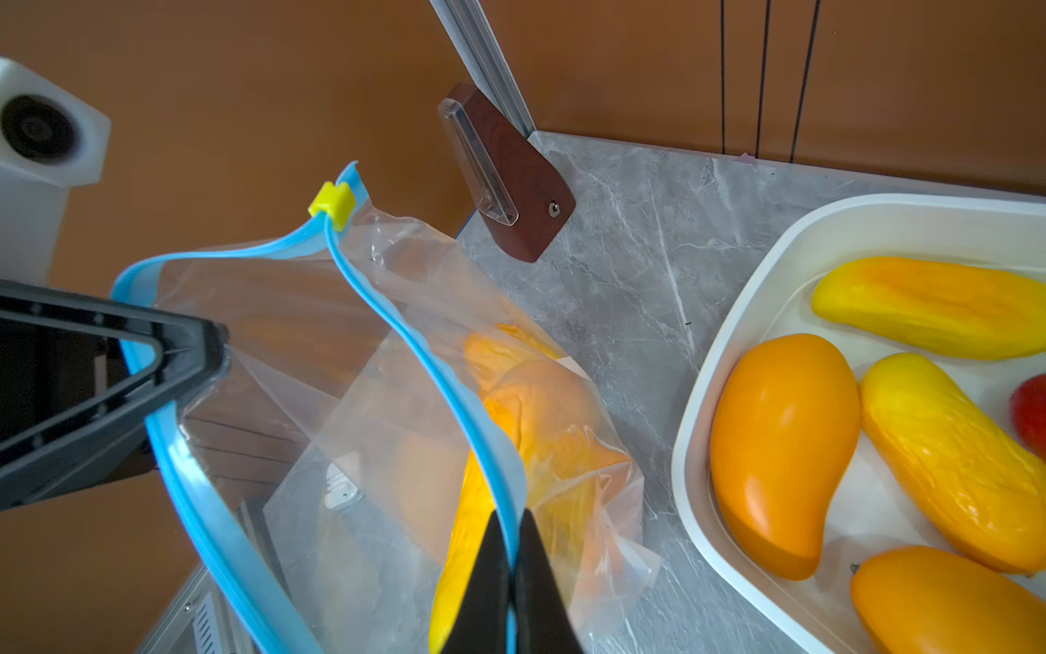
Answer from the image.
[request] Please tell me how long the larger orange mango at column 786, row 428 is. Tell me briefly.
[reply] Roughly 0.146 m.
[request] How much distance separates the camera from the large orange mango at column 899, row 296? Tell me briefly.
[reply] Looks like 0.260 m.
